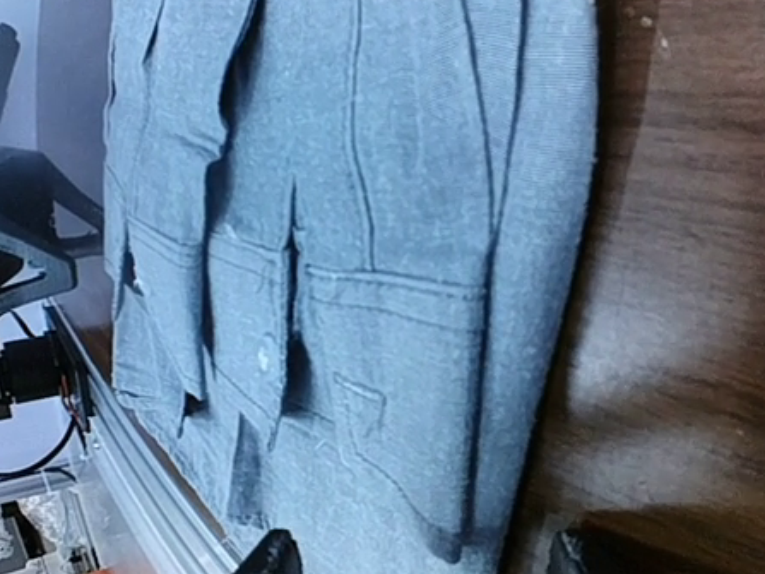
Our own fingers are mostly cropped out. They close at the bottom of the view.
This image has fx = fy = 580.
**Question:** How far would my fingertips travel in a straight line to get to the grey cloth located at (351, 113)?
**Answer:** 0.082 m.

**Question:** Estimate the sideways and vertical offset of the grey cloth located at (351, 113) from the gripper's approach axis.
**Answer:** Left: 0.014 m and up: 0.068 m.

